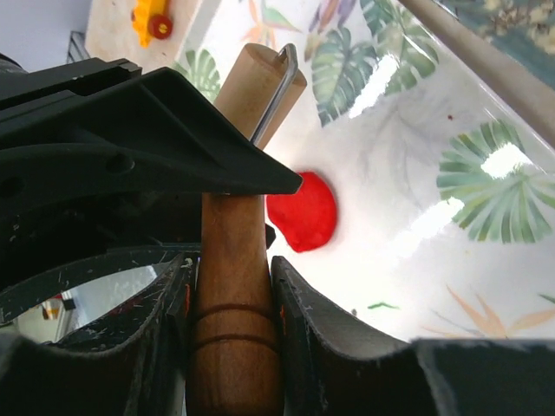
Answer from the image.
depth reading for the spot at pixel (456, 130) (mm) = 234
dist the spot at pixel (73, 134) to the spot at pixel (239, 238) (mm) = 65
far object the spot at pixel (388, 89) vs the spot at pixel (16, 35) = spot at pixel (16, 35)
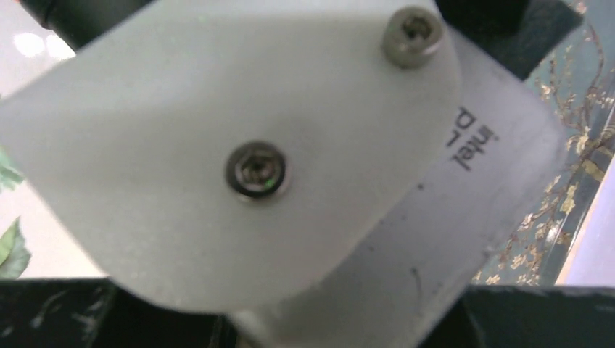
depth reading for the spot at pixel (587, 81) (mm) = 352
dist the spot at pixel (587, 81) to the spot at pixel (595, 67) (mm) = 16
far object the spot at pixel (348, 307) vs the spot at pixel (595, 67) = spot at pixel (595, 67)
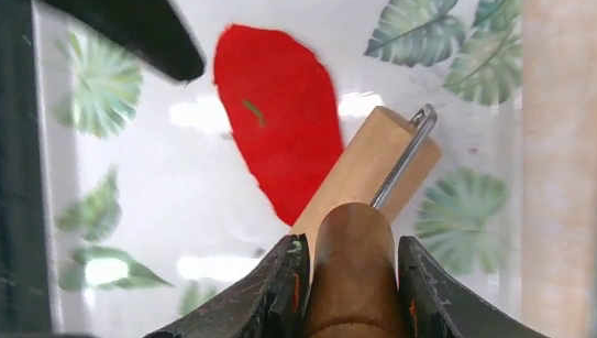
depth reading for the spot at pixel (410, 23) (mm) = 302
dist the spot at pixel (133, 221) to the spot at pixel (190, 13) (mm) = 146
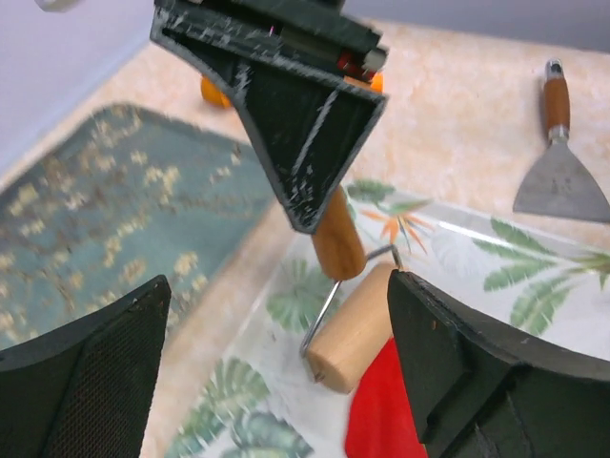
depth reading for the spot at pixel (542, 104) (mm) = 508
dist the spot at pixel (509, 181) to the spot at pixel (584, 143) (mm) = 104
